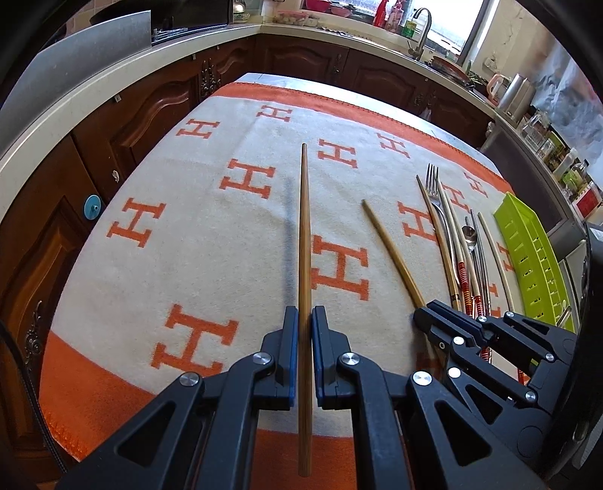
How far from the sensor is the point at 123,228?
153 mm

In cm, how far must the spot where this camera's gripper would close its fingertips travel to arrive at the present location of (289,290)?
2.8

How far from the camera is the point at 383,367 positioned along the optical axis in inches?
5.39

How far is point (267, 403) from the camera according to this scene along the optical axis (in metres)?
0.065

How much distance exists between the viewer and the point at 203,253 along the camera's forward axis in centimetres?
15.6

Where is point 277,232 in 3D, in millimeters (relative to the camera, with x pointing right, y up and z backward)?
(-17, 18, -177)

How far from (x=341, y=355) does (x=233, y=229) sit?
0.412ft

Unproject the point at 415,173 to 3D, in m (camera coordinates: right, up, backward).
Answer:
(0.151, 0.107, -0.262)

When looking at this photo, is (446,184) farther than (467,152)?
No

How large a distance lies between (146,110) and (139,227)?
0.297 metres

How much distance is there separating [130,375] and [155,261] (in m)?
0.084

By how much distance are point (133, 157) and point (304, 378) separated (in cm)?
41.9

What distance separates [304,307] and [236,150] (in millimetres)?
183

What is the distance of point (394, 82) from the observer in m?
0.677

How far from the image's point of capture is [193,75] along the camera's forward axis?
0.363m

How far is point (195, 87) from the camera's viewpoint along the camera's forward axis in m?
0.398

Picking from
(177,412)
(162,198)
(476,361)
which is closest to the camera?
(177,412)

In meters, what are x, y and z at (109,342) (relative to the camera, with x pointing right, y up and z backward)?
(-0.130, -0.059, -0.109)

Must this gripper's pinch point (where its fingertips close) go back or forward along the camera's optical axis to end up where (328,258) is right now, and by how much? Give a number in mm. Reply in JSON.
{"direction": "forward", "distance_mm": 43}

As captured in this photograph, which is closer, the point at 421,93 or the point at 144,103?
the point at 144,103

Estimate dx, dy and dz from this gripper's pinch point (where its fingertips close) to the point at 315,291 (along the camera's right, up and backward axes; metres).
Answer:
(0.011, 0.010, -0.027)

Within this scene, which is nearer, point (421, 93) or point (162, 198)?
point (162, 198)

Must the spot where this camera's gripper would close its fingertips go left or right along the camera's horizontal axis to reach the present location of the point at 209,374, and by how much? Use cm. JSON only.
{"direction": "left", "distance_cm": 5.4}

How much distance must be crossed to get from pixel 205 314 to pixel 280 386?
85mm

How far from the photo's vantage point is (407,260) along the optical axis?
18.7cm

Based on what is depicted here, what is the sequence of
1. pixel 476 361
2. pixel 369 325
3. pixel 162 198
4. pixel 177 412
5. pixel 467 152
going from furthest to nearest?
pixel 467 152 > pixel 162 198 > pixel 369 325 > pixel 476 361 > pixel 177 412

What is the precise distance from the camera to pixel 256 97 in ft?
0.986
